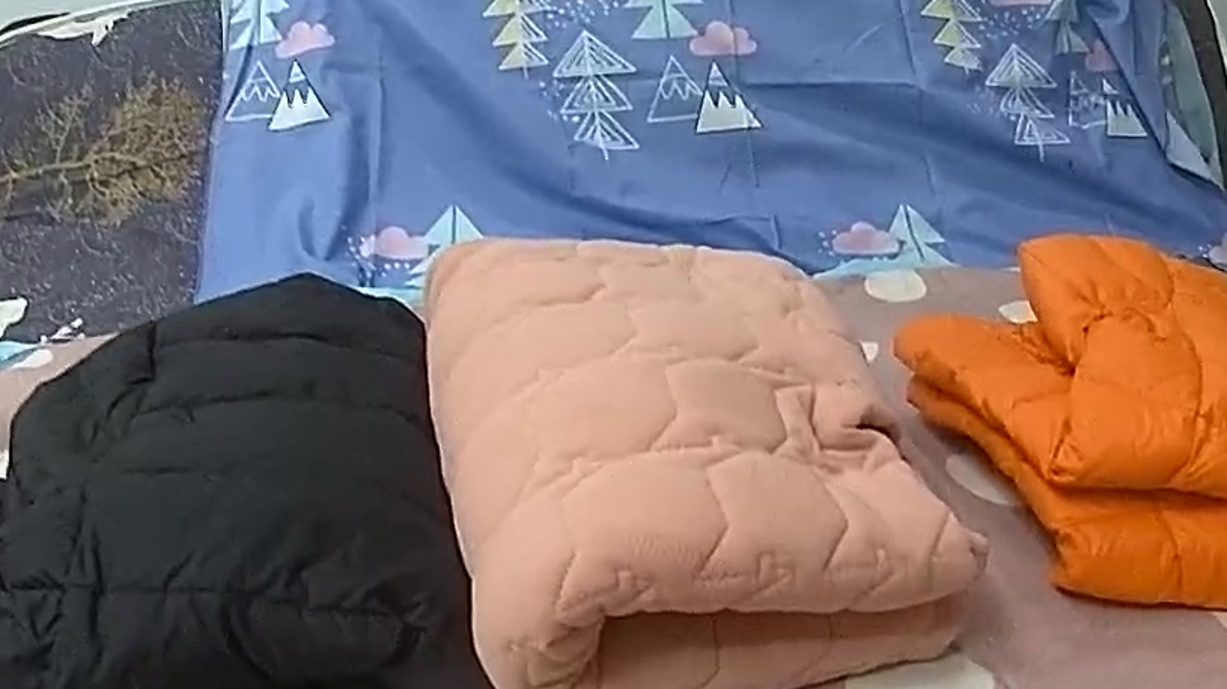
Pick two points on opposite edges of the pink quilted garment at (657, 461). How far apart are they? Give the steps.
Actual span ≈ 20.8 cm
Edges: (451, 500), (895, 418)
Span in pixels = √((895 − 451)² + (500 − 418)²) = 452 px
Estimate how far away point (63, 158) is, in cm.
119.9
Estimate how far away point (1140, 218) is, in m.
1.090
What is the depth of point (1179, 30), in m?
1.054
